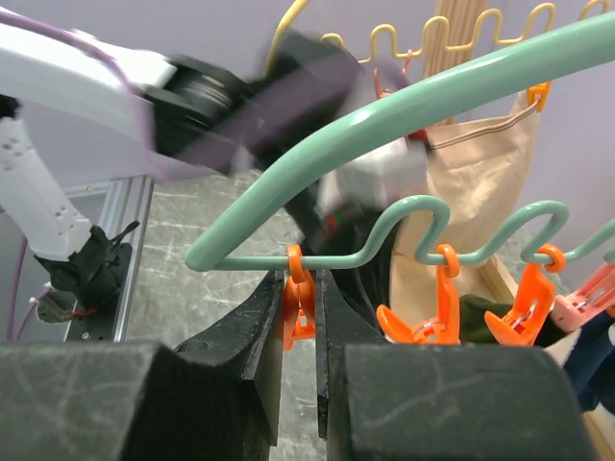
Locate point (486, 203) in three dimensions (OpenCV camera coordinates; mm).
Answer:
(203, -30, 445)

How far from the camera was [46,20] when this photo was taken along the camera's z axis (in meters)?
0.575

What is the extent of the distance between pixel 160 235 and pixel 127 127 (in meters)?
0.441

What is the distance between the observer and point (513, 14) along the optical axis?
658 mm

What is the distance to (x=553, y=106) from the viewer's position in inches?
23.44

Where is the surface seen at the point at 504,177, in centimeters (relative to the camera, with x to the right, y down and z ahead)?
(21.6, -5.9, 42.6)

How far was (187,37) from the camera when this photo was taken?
63.1 centimetres

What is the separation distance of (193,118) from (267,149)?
0.197 feet

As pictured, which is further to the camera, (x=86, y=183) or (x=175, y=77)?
(x=86, y=183)

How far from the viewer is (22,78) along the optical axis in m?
0.295

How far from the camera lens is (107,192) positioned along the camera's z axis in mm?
797

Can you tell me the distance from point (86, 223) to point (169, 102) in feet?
1.045

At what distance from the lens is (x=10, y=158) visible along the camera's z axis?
0.388 metres

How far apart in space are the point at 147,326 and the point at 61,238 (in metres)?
0.193

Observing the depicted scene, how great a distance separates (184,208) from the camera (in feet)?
2.496

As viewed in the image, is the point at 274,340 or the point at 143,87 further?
the point at 143,87

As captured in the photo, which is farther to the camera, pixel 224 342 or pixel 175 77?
pixel 175 77
